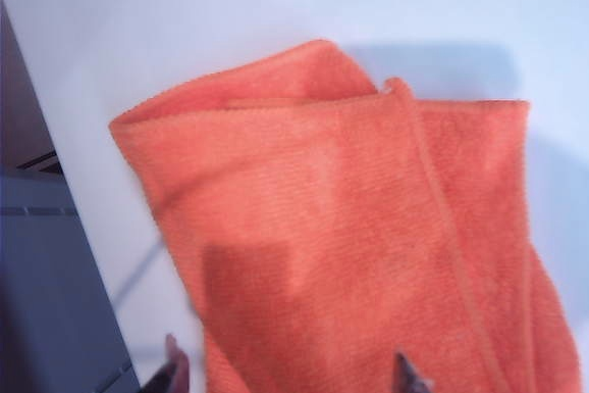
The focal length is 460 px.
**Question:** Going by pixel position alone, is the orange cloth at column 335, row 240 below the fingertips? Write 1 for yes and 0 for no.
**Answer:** 0

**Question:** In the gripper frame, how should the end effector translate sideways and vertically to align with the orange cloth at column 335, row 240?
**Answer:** right by 9 millimeters; down by 29 millimeters

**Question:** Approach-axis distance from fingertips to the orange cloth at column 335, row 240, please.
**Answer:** 74 millimeters

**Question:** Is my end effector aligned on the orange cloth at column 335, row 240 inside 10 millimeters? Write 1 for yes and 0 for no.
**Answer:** 0

